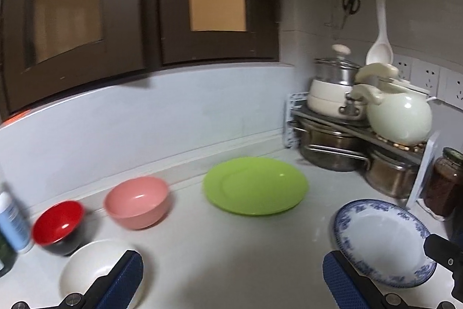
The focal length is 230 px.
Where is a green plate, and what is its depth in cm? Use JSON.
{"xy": [256, 185], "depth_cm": 49.1}
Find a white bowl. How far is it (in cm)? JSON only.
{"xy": [88, 269], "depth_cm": 27.2}
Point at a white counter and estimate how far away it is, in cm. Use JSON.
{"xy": [235, 306], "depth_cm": 26.0}
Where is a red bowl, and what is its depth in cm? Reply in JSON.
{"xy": [58, 223], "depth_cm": 34.4}
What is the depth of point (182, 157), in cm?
50.8
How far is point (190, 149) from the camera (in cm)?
51.5
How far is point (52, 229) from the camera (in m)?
0.331
